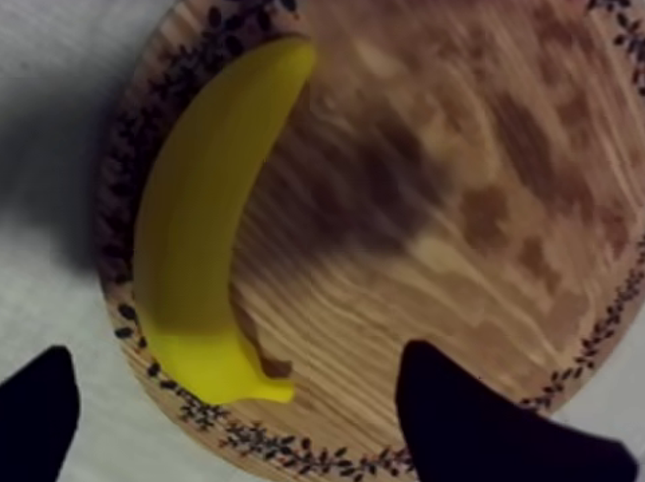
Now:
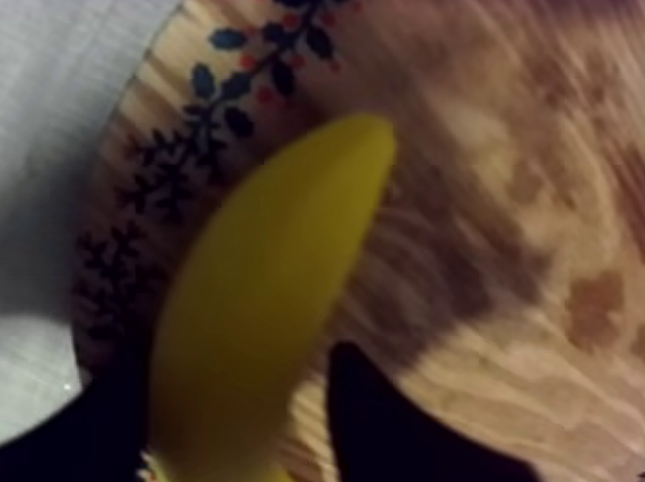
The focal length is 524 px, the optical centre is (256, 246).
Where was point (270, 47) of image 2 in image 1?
[258, 1]
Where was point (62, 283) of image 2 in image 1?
[91, 157]
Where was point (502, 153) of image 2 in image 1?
[405, 85]
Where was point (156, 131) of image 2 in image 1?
[181, 46]
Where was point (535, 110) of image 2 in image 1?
[430, 59]
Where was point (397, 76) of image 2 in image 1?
[335, 28]
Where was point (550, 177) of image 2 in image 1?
[442, 107]
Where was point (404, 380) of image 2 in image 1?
[337, 255]
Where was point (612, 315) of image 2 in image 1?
[499, 223]
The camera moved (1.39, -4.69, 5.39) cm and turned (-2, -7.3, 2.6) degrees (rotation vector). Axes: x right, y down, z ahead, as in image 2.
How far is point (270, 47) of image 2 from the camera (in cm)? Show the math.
Same point in image 1: (258, 1)
Lens distortion: too large to triangulate
Depth ≈ 10.3 cm
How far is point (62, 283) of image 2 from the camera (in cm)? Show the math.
Same point in image 1: (91, 157)
Lens distortion: too large to triangulate
Depth ≈ 13.4 cm
